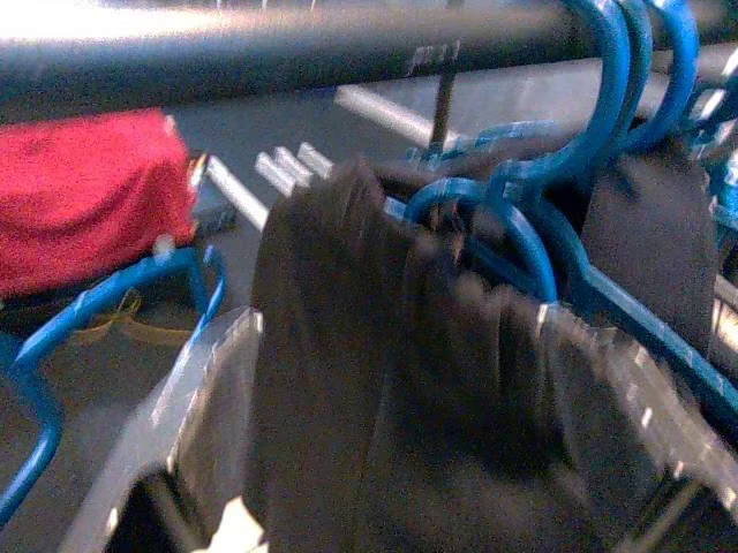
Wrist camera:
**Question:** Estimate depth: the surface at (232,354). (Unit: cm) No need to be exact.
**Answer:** approx. 9 centimeters

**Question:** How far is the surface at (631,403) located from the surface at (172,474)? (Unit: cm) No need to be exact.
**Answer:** approx. 7 centimeters

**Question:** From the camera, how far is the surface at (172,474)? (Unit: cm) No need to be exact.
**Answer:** approx. 7 centimeters

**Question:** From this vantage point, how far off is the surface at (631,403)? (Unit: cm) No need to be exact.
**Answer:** approx. 8 centimeters

